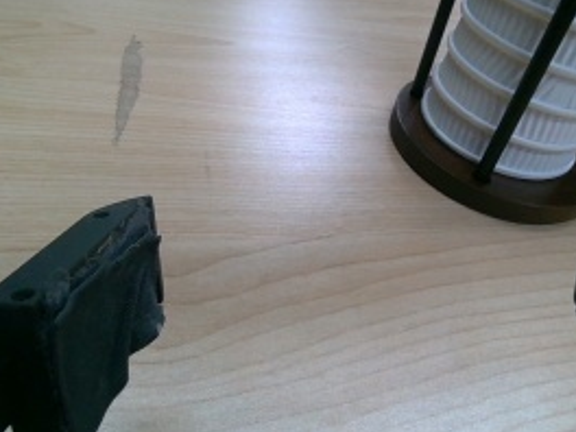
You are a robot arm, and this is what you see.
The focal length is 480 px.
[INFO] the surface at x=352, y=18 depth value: 12.9 in.
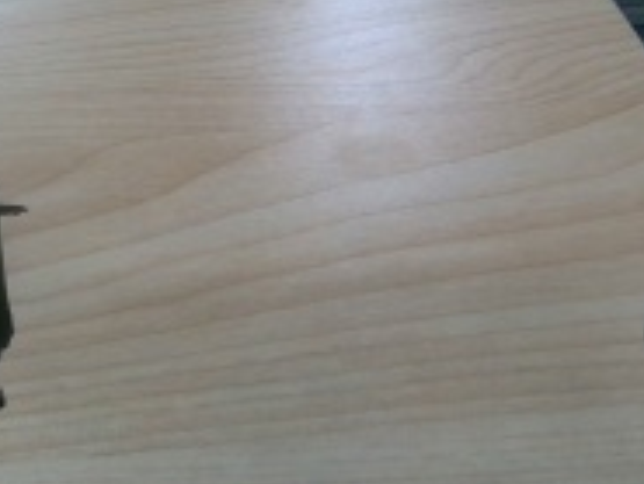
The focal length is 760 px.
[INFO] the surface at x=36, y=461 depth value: 5.3 in.
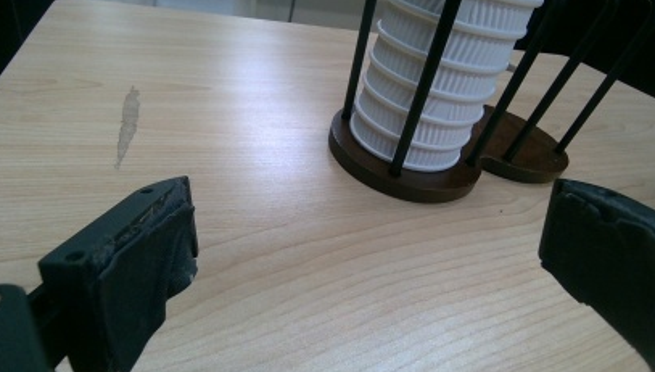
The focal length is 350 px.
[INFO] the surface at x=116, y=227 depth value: 2.5 in.
